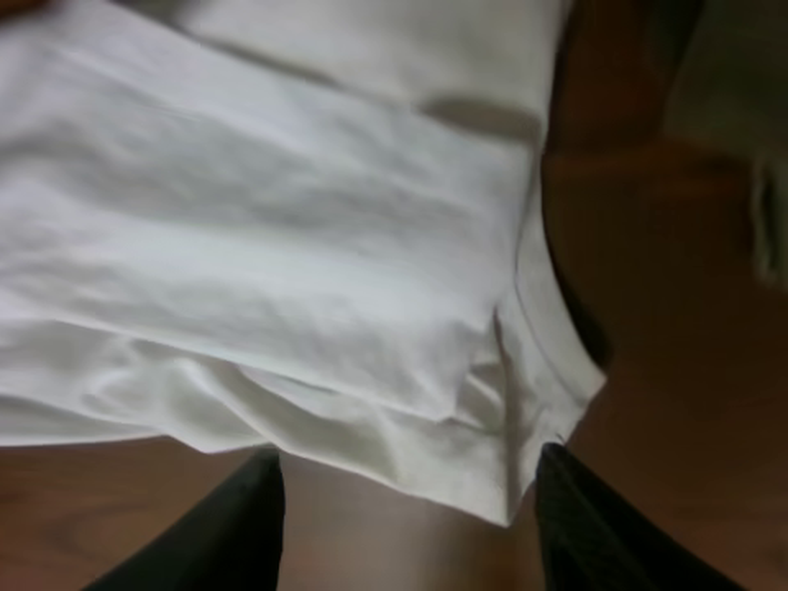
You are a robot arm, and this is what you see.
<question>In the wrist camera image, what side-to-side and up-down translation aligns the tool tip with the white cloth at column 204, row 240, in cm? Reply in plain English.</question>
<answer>6.6cm to the left and 1.4cm up to line up with the white cloth at column 204, row 240.</answer>
